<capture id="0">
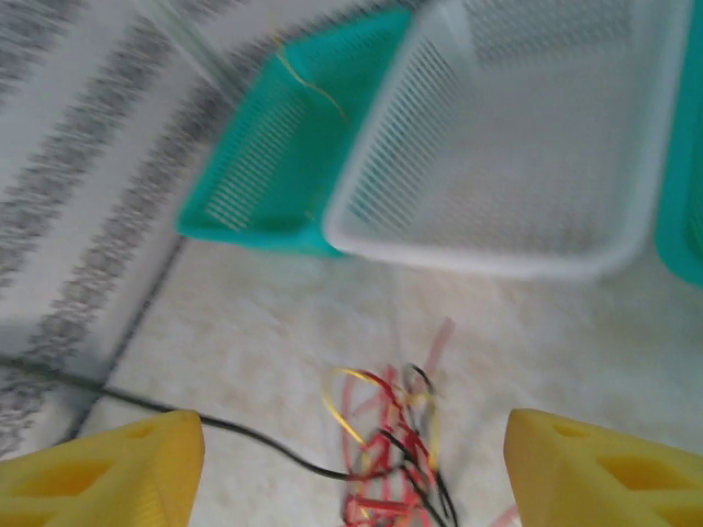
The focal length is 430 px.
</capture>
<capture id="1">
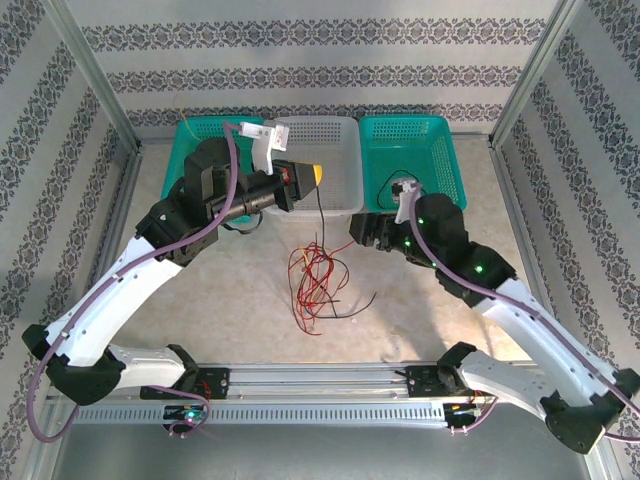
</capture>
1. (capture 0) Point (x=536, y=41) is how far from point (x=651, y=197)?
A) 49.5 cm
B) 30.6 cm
B
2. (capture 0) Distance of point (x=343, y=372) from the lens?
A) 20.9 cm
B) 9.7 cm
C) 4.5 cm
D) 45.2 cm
D
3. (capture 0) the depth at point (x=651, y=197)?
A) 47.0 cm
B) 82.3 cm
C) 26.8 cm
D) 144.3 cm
C
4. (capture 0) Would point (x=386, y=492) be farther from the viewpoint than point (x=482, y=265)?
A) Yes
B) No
A
